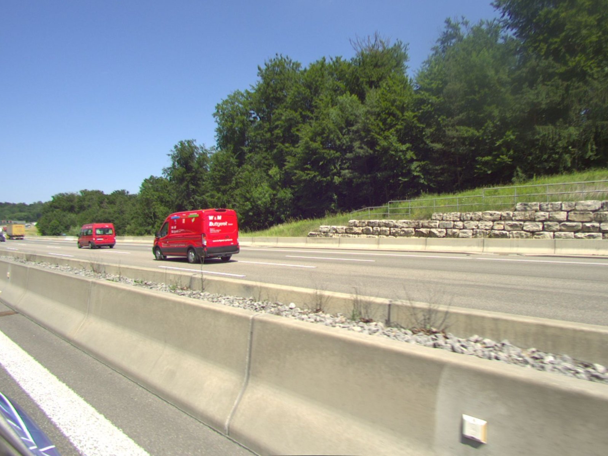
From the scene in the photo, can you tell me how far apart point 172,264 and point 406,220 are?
1812cm

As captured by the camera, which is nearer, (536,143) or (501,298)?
(501,298)

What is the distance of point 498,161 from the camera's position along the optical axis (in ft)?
102

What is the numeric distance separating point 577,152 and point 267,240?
26.9m

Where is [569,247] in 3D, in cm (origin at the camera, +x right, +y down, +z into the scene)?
(1324, 92, 1846)

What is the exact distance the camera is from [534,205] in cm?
2296

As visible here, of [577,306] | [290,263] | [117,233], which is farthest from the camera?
[117,233]

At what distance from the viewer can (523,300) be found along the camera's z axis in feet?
25.0

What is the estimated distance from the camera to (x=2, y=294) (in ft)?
27.9

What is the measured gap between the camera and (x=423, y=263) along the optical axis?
1629 centimetres

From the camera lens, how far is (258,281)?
1123 cm

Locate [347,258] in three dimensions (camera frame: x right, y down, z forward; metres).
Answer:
(2.30, 1.56, 19.73)

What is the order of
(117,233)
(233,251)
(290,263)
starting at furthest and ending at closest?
(117,233) > (290,263) > (233,251)

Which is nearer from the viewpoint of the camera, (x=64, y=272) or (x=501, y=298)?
(x=501, y=298)

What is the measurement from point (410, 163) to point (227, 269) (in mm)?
26018

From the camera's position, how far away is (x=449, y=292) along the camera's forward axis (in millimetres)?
9028

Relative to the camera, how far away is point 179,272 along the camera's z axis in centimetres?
1446

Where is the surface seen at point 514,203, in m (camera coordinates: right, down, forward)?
(13.88, -1.60, 24.51)

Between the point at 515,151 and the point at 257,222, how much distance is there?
102 feet

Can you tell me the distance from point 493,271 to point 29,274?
1285 centimetres

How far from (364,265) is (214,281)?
6880mm

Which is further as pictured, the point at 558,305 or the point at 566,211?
the point at 566,211

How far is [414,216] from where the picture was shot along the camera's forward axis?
29.2 meters
